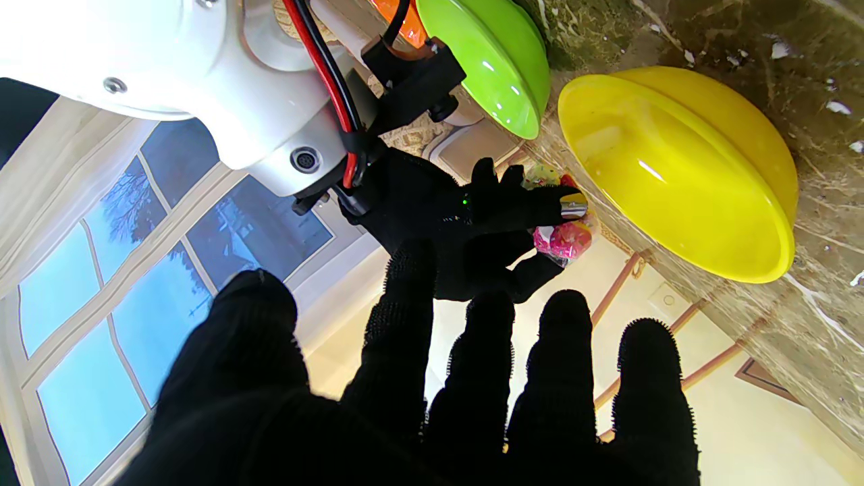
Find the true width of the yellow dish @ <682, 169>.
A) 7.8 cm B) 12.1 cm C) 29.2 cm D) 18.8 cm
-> B) 12.1 cm
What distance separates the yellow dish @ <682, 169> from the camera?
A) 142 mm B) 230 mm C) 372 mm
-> B) 230 mm
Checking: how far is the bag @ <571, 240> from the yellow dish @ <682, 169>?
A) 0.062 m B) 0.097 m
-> B) 0.097 m
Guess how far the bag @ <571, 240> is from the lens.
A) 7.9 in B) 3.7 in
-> A) 7.9 in
